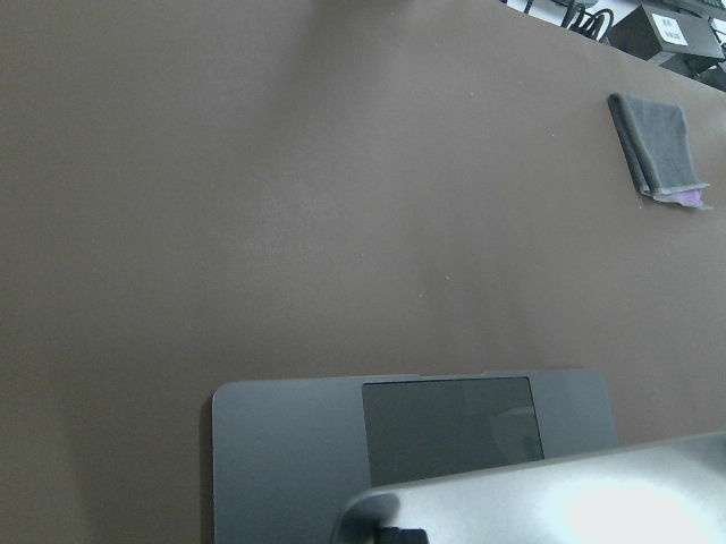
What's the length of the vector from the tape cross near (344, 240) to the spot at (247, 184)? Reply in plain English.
I don't see the tape cross anywhere in the frame.
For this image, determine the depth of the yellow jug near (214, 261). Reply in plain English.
I don't see a yellow jug.
Give the pixel coordinates of the trackpad.
(447, 425)
I need the actual distance from the spot at (641, 77) to the spot at (585, 143), not the on-screen one. Reply in plain English.
Close to 19.4 cm.
